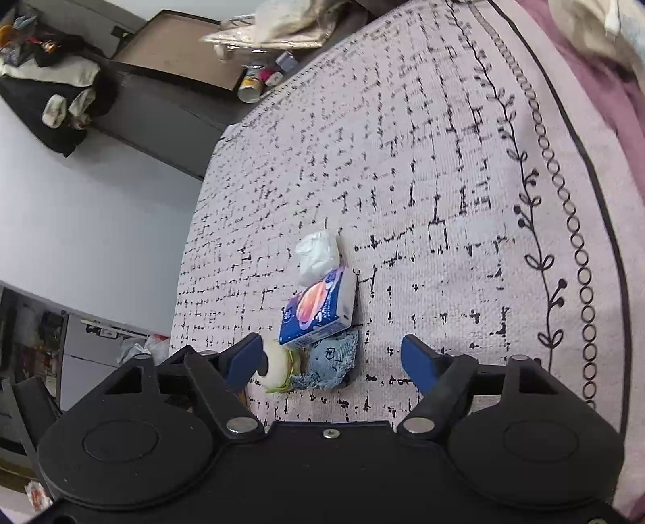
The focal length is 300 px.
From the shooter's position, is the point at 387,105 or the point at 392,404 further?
the point at 387,105

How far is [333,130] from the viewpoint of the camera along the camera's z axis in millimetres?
343

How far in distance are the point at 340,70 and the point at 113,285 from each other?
1.364 m

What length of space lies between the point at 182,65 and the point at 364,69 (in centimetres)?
61.4

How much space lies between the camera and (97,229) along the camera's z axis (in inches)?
44.22

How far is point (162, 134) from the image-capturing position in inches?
49.18

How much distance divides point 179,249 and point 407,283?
1.536 meters

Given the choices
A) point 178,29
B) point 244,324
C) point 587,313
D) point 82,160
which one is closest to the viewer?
point 587,313

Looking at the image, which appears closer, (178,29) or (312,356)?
(312,356)

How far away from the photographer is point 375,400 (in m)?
0.200

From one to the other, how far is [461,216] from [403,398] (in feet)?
0.420

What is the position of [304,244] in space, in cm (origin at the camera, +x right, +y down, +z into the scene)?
(-2.4, -1.9, 26.3)

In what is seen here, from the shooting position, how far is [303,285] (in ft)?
0.863

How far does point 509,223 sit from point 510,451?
157 mm

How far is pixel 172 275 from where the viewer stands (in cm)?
141.4

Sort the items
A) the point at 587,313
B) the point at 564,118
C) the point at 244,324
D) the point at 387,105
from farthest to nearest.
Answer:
the point at 244,324, the point at 387,105, the point at 564,118, the point at 587,313

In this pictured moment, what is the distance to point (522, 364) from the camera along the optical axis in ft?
0.251

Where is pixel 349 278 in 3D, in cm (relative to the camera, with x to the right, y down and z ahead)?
(1.4, 0.9, 23.7)

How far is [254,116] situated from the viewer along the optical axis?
0.542 m

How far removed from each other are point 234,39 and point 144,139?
1.015 metres

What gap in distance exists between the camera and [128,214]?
49.68 inches

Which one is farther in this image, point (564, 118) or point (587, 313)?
point (564, 118)

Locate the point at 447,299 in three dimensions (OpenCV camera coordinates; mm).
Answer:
(74, 21, 182)
